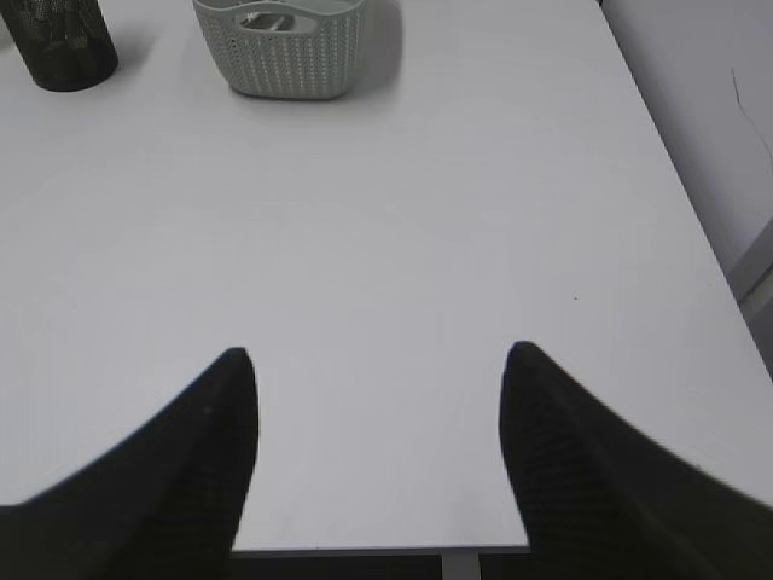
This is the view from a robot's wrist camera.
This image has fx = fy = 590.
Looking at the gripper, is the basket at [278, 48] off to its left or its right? Left
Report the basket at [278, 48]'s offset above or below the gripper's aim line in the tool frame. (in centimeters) Up: 3.6 cm
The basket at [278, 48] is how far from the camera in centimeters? 47.8 cm
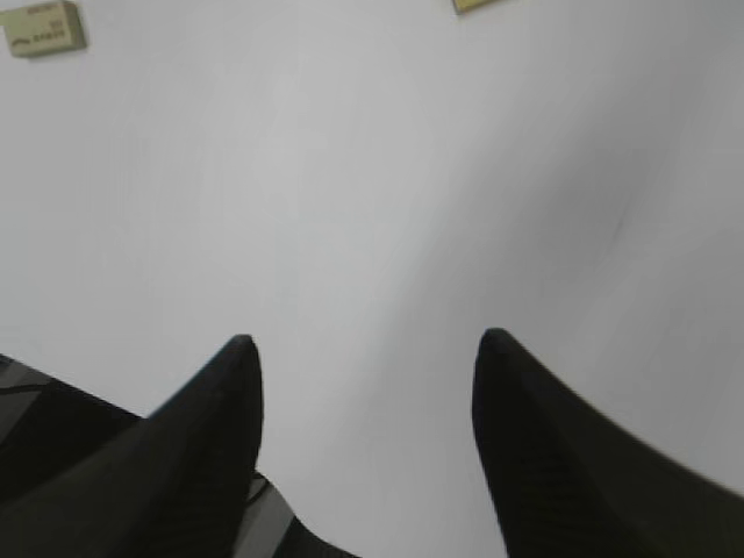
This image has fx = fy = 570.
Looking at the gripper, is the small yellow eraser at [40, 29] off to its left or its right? Left
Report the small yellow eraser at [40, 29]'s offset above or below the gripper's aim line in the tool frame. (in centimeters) Up: 5.9 cm
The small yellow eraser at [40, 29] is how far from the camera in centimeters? 26.6 cm
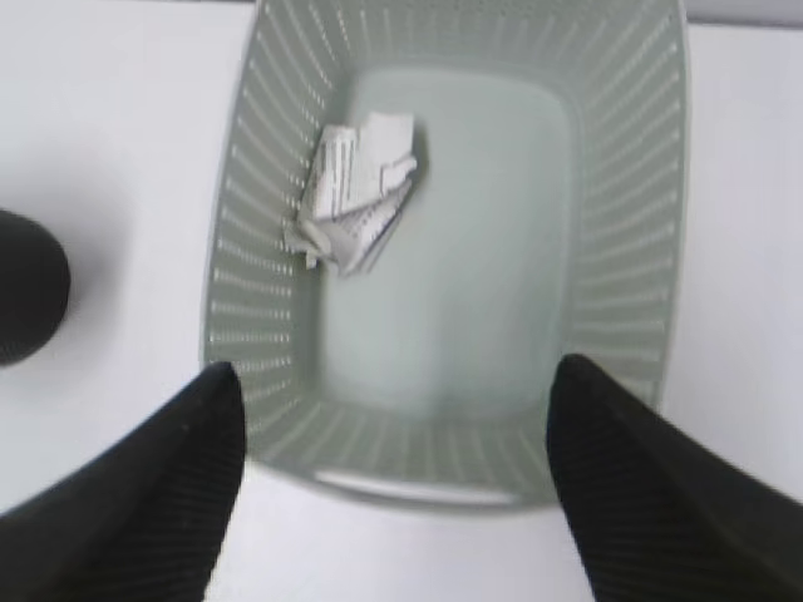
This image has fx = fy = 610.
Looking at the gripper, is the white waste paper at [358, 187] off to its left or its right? Left
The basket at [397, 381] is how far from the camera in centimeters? 27.6 cm
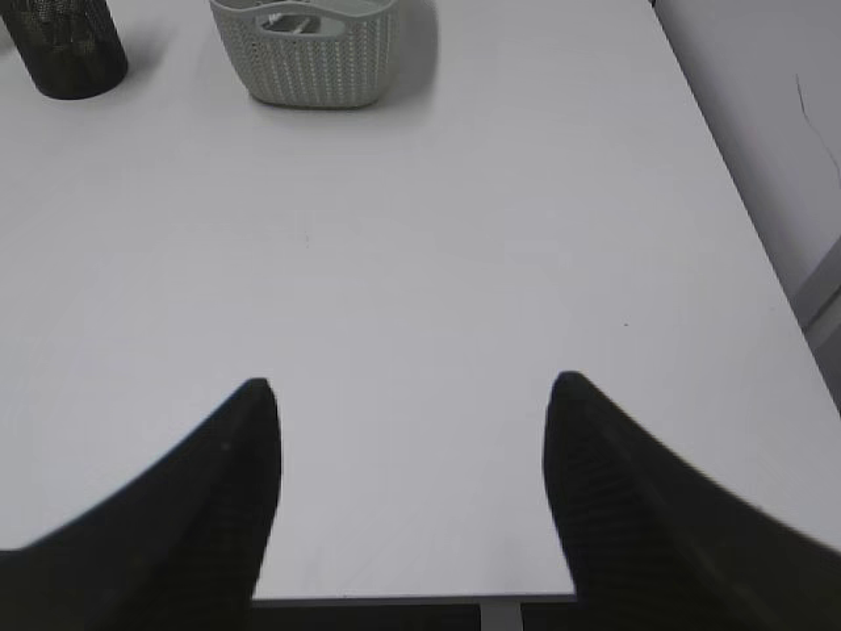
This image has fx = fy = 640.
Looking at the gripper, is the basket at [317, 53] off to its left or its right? Left
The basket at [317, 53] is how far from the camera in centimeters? 47.8 cm
